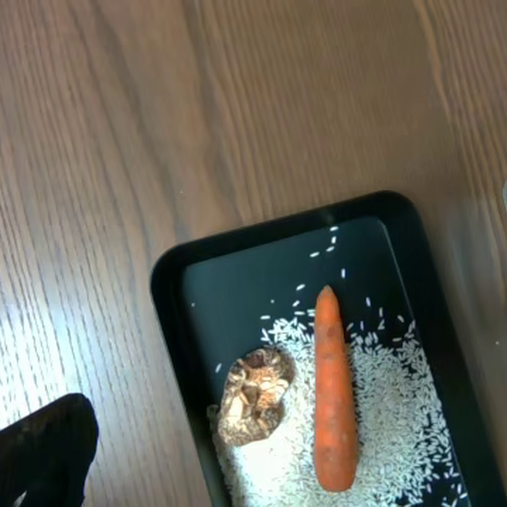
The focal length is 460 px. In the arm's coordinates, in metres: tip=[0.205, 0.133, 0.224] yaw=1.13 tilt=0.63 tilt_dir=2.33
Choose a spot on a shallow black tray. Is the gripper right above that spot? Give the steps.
Shallow black tray: pixel (240, 269)
Where the gripper would land: (224, 342)
Gap right in the picture ≈ 0.008 m
Gap up in the picture ≈ 0.051 m
Picture right, in the arm's axes = (cos(yaw), sin(yaw)) = (cos(1.13), sin(1.13)) = (0.427, 0.904)
Picture up, in the arm's axes = (-sin(yaw), cos(yaw)) = (-0.904, 0.427)
Move = gap right · picture right + gap up · picture up = 0.008 · (0.427, 0.904) + 0.051 · (-0.904, 0.427) = (-0.043, 0.029) m
New position = tip + move = (0.205, 0.133) + (-0.043, 0.029) = (0.162, 0.162) m
Distance to move = √((-0.043)² + 0.029²) = 0.052 m
Lined up (within 0.02 m)? 0.052 ≥ 0.02, so no
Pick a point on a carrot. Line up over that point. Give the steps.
Carrot: pixel (335, 445)
Where the gripper would land: (224, 342)
Gap right in the picture ≈ 0.072 m
Gap up in the picture ≈ -0.066 m
Picture right, in the arm's axes = (cos(yaw), sin(yaw)) = (cos(1.13), sin(1.13)) = (0.427, 0.904)
Picture up, in the arm's axes = (-sin(yaw), cos(yaw)) = (-0.904, 0.427)
Move = gap right · picture right + gap up · picture up = 0.072 · (0.427, 0.904) + (-0.066) · (-0.904, 0.427) = (0.090, 0.037) m
New position = tip + move = (0.205, 0.133) + (0.090, 0.037) = (0.295, 0.170) m
Distance to move = √(0.090² + 0.037²) = 0.097 m
Lined up before moving (within 0.02 m)? 0.097 ≥ 0.02, so no
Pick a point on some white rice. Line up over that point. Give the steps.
White rice: pixel (404, 438)
Where the gripper would land: (224, 342)
Gap right in the picture ≈ 0.134 m
Gap up in the picture ≈ -0.071 m
Picture right, in the arm's axes = (cos(yaw), sin(yaw)) = (cos(1.13), sin(1.13)) = (0.427, 0.904)
Picture up, in the arm's axes = (-sin(yaw), cos(yaw)) = (-0.904, 0.427)
Move = gap right · picture right + gap up · picture up = 0.134 · (0.427, 0.904) + (-0.071) · (-0.904, 0.427) = (0.121, 0.091) m
New position = tip + move = (0.205, 0.133) + (0.121, 0.091) = (0.326, 0.224) m
Distance to move = √(0.121² + 0.091²) = 0.151 m
Lined up before moving (within 0.02 m)? 0.151 ≥ 0.02, so no
